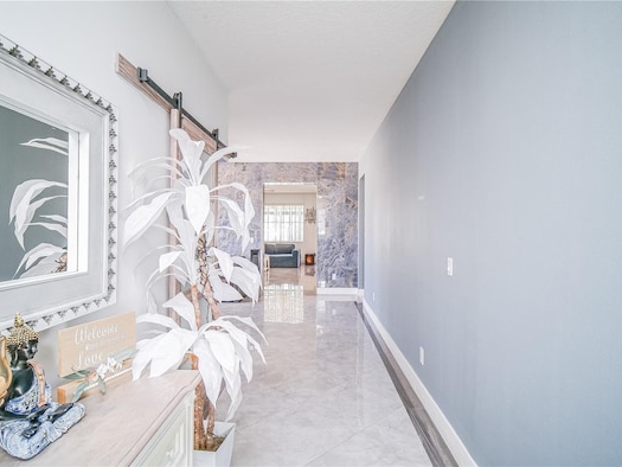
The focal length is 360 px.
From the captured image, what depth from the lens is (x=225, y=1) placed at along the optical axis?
2.14 metres

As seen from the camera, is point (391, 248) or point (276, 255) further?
point (276, 255)

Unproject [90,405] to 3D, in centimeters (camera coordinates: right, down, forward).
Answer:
(-64, 50, 103)

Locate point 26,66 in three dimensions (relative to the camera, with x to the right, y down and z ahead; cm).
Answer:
(-82, -48, 102)

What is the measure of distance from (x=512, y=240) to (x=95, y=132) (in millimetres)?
1744

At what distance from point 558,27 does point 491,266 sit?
100 centimetres

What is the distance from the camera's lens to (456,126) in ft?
7.33

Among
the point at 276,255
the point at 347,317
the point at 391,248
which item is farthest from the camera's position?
the point at 276,255

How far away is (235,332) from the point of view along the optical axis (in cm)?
152

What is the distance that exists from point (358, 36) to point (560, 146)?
1790 mm

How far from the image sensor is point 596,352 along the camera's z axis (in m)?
1.09

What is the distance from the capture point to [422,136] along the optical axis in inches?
117

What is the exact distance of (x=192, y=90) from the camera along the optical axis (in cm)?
262

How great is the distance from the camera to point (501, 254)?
1.68 meters

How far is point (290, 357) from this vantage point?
12.3ft

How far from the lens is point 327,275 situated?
25.3 ft

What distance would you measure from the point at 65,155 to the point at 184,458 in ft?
3.74

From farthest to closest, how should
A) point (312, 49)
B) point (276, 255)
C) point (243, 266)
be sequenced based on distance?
1. point (276, 255)
2. point (312, 49)
3. point (243, 266)

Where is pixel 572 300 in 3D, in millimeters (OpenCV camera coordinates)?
(834, 214, 1196)

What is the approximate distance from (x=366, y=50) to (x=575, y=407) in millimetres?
2564

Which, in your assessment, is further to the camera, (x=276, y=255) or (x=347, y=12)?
(x=276, y=255)

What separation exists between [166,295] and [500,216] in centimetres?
184

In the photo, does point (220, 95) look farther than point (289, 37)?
Yes
